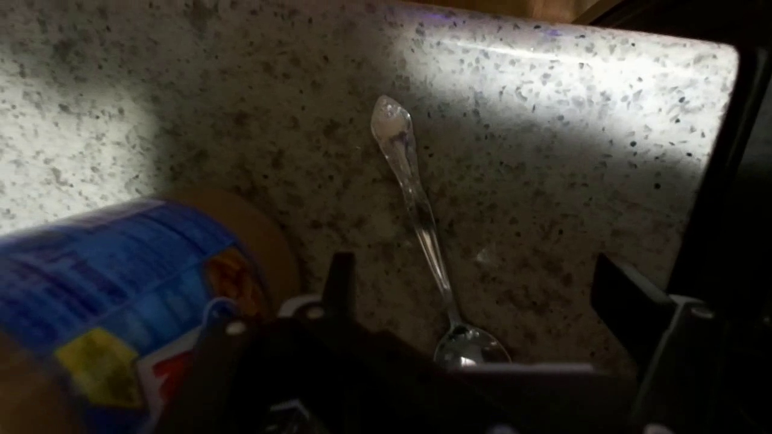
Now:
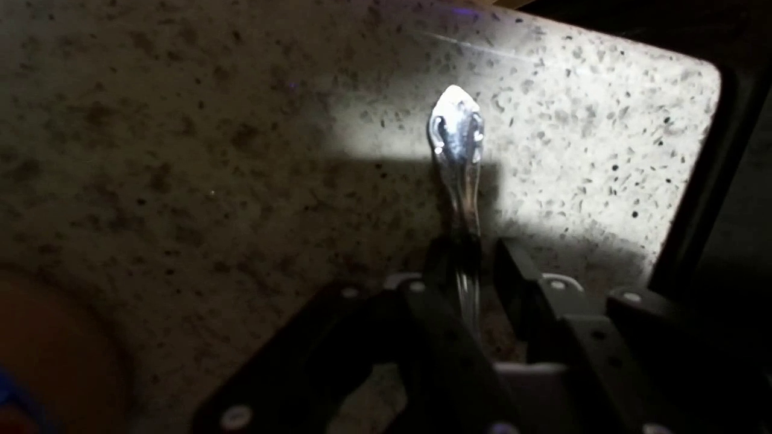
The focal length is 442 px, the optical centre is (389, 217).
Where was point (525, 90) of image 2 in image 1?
[543, 82]
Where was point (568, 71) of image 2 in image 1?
[581, 64]
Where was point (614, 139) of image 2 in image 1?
[630, 118]
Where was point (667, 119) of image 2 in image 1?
[682, 99]
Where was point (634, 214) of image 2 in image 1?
[657, 186]
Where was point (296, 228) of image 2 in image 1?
[367, 195]
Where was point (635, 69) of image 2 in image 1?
[646, 57]
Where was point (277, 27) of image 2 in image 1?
[352, 50]
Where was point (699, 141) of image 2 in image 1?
[719, 117]
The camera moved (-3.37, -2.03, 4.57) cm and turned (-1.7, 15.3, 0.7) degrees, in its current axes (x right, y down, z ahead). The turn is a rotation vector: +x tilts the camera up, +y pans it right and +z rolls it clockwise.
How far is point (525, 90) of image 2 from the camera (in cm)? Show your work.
Same point in image 1: (543, 82)
Lens distortion: small
Without the rotation = (543, 82) rotated by (1.7, -15.3, -0.7) degrees = (418, 74)
Parallax in x = 418 - 525 = -107 px
Pixels from centre = 418 - 389 = 29 px
Depth = (focal length × move right - pixels from centre × move ahead) / parallax = (442 × (-3.37) - 29 × 4.57) / (-107) = (-1489.54 - 132.53) / (-107) = -1622.07 / (-107) = 15.2 cm
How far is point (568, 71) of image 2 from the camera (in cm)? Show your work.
Same point in image 1: (581, 64)
Lens distortion: small
Without the rotation = (581, 64) rotated by (1.7, -15.3, -0.7) degrees = (452, 59)
Parallax in x = 452 - 568 = -116 px
Pixels from centre = 452 - 389 = 63 px
Depth = (focal length × move right - pixels from centre × move ahead) / parallax = (442 × (-3.37) - 63 × 4.57) / (-116) = (-1489.54 - 287.91) / (-116) = -1777.45 / (-116) = 15.3 cm
